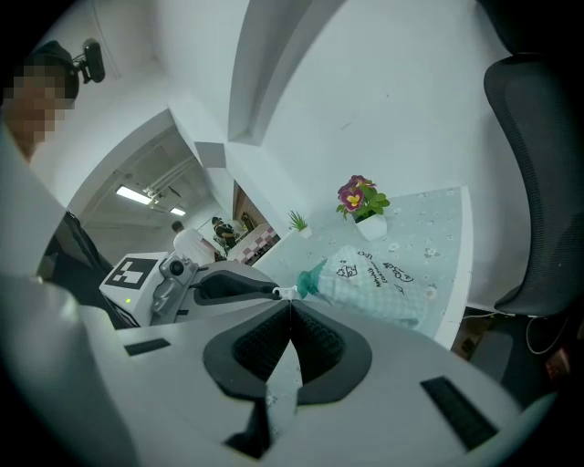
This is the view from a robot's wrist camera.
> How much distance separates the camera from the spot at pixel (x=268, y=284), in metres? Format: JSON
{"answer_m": 0.129}
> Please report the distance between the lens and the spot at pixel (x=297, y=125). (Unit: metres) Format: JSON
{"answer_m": 0.532}
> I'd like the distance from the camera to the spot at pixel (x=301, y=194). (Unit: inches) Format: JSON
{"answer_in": 35.7}
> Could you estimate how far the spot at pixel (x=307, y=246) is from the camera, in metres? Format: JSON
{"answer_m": 0.524}
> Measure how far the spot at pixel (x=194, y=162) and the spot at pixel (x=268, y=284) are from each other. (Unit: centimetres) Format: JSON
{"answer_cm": 350.8}
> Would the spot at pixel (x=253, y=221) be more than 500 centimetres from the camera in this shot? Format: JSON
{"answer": false}
